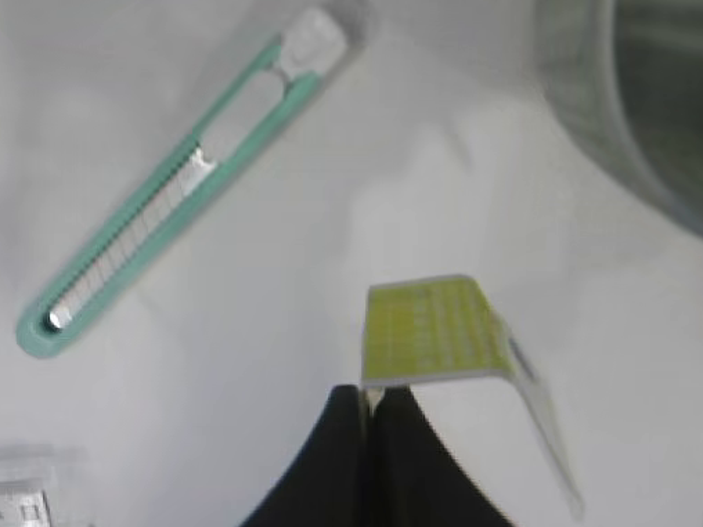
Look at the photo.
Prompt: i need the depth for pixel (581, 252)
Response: approximately 7.6 in

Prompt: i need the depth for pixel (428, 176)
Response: approximately 7.5 in

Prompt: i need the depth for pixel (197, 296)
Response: approximately 7.9 in

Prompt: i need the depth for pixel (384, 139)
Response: approximately 7.4 in

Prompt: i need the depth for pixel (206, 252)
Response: approximately 7.8 in

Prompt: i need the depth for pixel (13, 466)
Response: approximately 8.5 in

